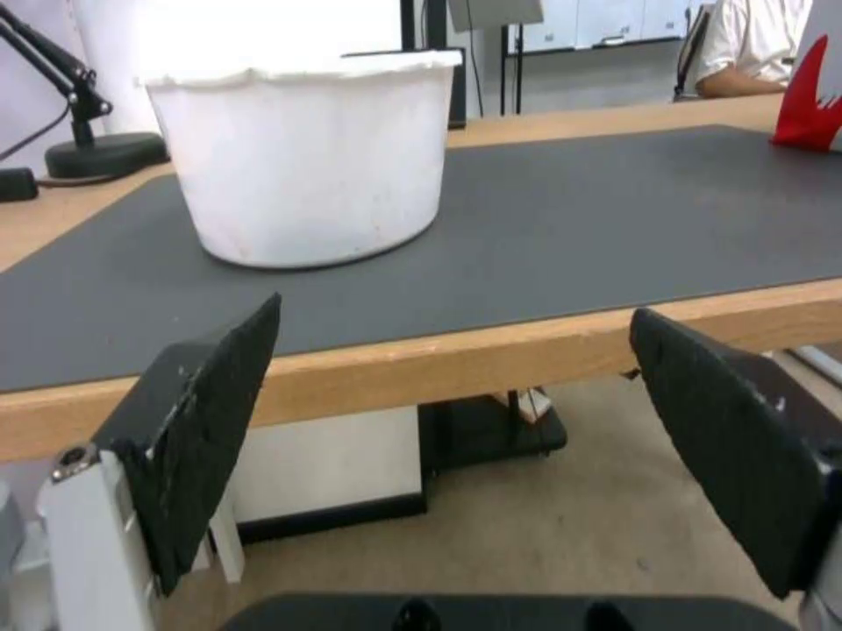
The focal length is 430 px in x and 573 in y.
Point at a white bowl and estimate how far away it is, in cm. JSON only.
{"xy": [308, 167], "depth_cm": 26.6}
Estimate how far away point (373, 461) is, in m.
1.111
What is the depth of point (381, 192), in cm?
29.7
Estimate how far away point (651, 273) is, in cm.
27.7
